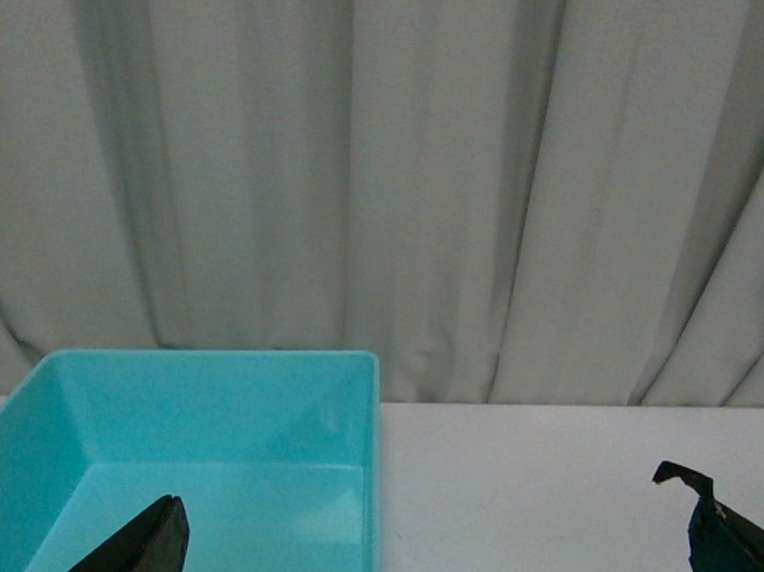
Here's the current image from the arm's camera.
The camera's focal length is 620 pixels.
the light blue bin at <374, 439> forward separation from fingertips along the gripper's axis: 231 millimetres
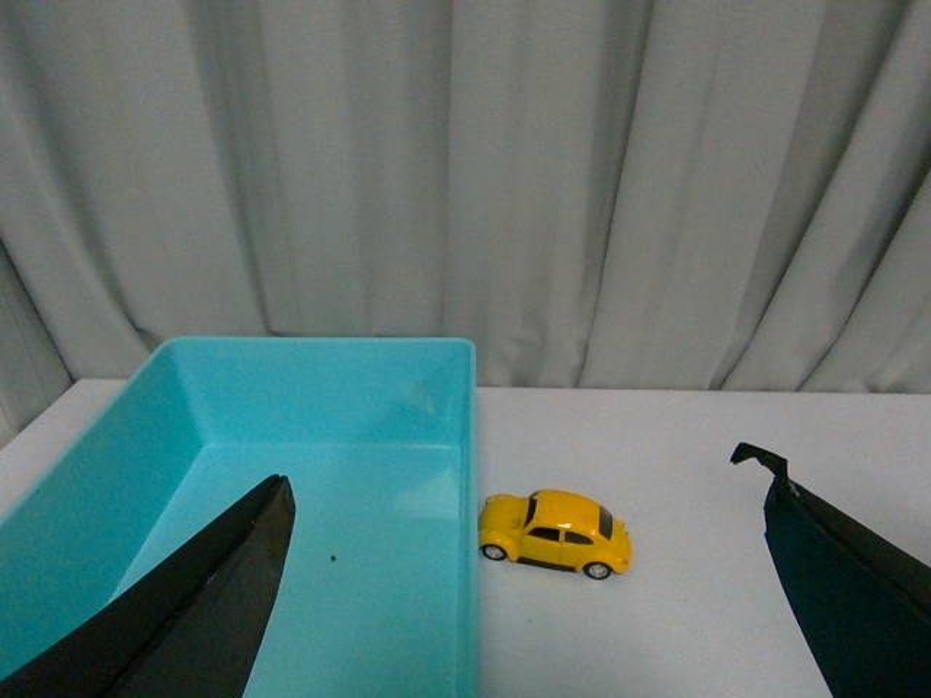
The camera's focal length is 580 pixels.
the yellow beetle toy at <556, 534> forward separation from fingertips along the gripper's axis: 193 millimetres
